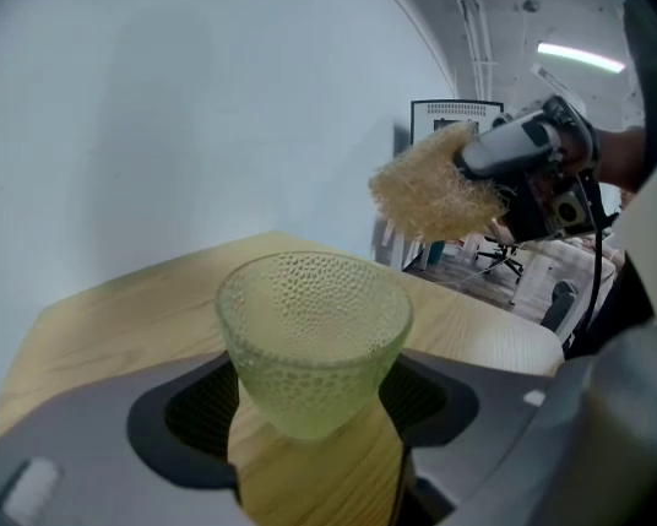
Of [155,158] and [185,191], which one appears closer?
[155,158]

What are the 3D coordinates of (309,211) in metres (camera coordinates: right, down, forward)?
(-0.059, -0.165, 0.575)

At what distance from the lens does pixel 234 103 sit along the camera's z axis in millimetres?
298

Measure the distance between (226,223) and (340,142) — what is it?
0.469 metres

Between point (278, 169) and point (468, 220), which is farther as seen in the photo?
point (278, 169)

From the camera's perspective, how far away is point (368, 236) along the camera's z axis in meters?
0.897

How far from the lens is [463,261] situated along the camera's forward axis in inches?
75.49

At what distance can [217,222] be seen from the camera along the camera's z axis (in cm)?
37.5

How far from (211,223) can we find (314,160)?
0.356 metres

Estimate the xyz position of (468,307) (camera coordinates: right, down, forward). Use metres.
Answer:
(0.185, 0.058, 0.214)

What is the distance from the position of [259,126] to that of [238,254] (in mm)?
314

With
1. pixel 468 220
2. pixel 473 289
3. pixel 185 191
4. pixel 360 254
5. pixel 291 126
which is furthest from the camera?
pixel 473 289

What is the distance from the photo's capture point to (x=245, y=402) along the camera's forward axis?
110mm

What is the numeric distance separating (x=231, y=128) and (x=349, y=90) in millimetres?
486

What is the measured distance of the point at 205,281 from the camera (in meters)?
0.250

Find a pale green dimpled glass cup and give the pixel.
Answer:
(314, 337)

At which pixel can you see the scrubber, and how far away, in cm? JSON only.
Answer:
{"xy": [430, 193], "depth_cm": 9.3}

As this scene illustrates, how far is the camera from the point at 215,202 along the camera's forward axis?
0.355m

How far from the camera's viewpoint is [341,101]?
0.512 metres
